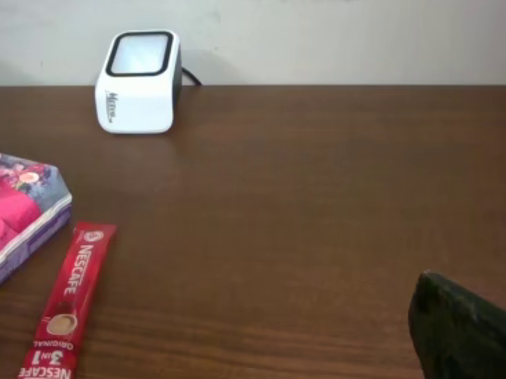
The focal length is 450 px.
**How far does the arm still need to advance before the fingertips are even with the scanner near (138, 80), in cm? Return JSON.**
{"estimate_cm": 41.1}

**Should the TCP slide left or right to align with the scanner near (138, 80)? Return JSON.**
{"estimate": "left"}

